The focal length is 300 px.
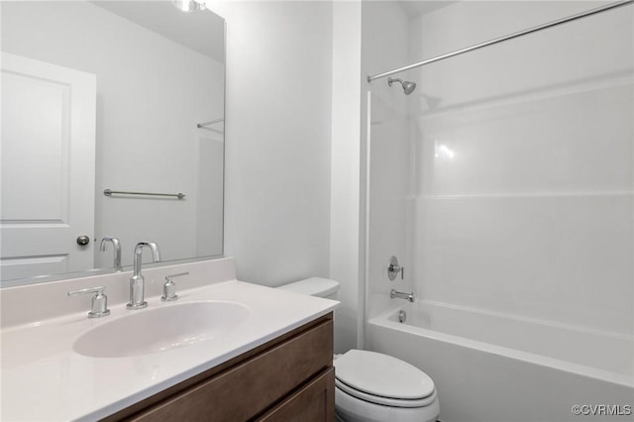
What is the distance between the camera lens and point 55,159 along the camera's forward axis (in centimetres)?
83

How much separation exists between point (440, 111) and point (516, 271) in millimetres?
1256

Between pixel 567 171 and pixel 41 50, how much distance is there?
2.53 m

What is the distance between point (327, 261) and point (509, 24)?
204 cm

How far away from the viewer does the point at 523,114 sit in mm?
2012

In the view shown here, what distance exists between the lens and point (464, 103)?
221cm

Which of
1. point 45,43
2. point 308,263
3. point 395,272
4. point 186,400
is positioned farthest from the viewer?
point 395,272

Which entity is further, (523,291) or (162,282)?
(523,291)

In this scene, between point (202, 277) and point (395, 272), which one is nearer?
point (202, 277)

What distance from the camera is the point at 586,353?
1733 mm

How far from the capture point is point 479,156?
2137 mm

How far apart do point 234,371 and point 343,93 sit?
1.62m

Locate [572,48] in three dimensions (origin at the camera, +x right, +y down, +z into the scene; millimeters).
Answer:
(1592, -1017, 1884)

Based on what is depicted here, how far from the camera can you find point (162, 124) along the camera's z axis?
1.07 m

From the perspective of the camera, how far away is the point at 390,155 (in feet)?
6.81

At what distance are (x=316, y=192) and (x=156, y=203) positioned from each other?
90cm

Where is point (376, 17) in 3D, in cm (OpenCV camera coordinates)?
(38, -123, 191)

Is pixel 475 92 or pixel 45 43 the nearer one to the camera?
pixel 45 43

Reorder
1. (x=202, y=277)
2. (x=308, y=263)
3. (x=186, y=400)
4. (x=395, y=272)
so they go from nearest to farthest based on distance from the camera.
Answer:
(x=186, y=400), (x=202, y=277), (x=308, y=263), (x=395, y=272)

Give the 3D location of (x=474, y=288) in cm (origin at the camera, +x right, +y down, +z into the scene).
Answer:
(110, 54, 212)

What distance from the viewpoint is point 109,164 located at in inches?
36.8

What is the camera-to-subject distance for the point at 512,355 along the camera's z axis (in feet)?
4.35

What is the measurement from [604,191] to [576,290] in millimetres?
607
